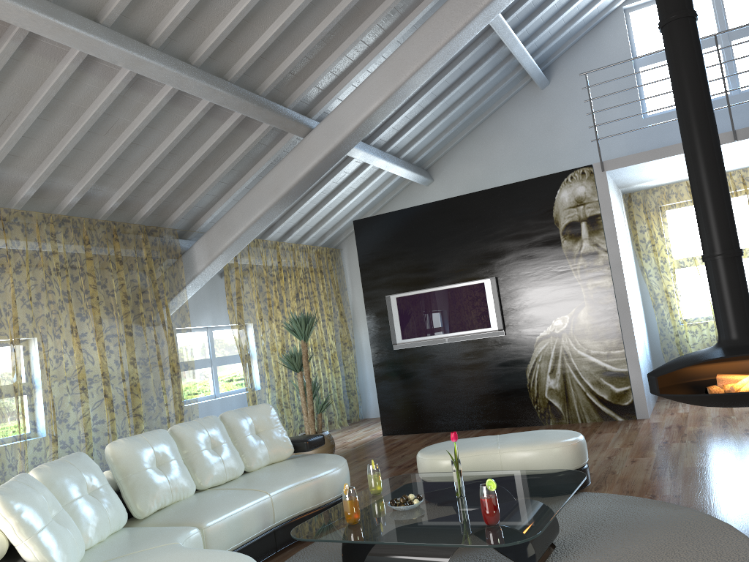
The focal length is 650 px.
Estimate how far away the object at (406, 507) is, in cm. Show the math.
Opposite edges: (388, 505), (423, 501)
Physical span ≈ 17.1 cm
Span in the image = √((423 − 388)² + (505 − 501)²) = 35 px
Depth = focal length × physical span / span in the image = 650 × 17.1 / 35 = 317.6 cm
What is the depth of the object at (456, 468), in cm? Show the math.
Opposite edges: (451, 432), (459, 498)
Physical span ≈ 33.5 cm
Span in the image = √((459 − 451)² + (498 − 432)²) = 66 px
Depth = focal length × physical span / span in the image = 650 × 33.5 / 66 = 329.9 cm
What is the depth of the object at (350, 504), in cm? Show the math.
Opposite edges: (347, 483), (353, 524)
Physical span ≈ 19.2 cm
Span in the image = √((353 − 347)² + (524 − 483)²) = 41 px
Depth = focal length × physical span / span in the image = 650 × 19.2 / 41 = 304.4 cm
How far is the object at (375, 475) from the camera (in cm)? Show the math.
Opposite edges: (372, 459), (376, 494)
Physical span ≈ 19.3 cm
Span in the image = √((376 − 372)² + (494 − 459)²) = 35 px
Depth = focal length × physical span / span in the image = 650 × 19.3 / 35 = 358.4 cm
